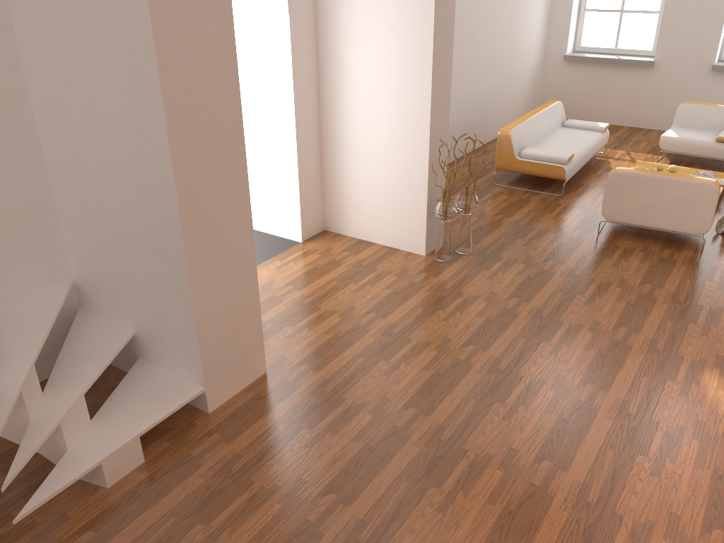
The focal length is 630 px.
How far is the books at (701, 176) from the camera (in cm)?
701.5
